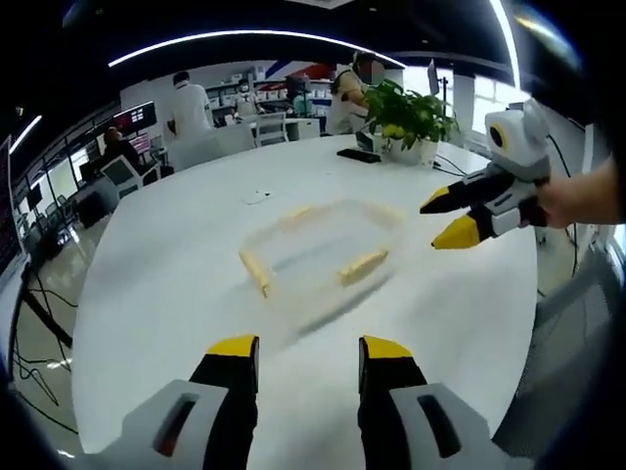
In the real scene, point x=389, y=177 and point x=250, y=233 are separated by 43 centimetres, point to point.
Point x=250, y=233 sits 35 centimetres from the camera.
Going straight from point x=165, y=103 to point x=248, y=158 covers 218 centimetres.
Of point x=165, y=103 and point x=248, y=158, the one nearer the lens is point x=248, y=158.
Out of point x=388, y=276 and point x=389, y=177, the one further from the camera is point x=389, y=177.
Depth-wise, of point x=323, y=70 and point x=357, y=311, the nearer is point x=357, y=311.
